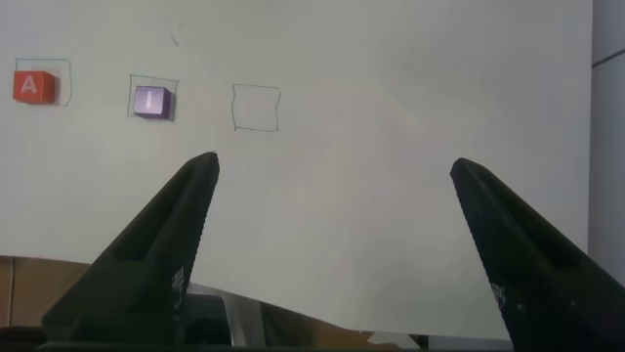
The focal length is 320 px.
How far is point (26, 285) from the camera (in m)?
1.029
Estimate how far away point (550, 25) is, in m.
0.347
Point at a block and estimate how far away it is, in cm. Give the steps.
Location: (33, 82)
Endpoints: (34, 70), (34, 103)
Size in pixels = 103 - 70 = 33 px
Real size ≈ 3.3 cm
Distance from the camera = focal length * real size / size in pixels = 320 * 3.3 / 33 = 32.0 cm
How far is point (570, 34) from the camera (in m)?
0.347
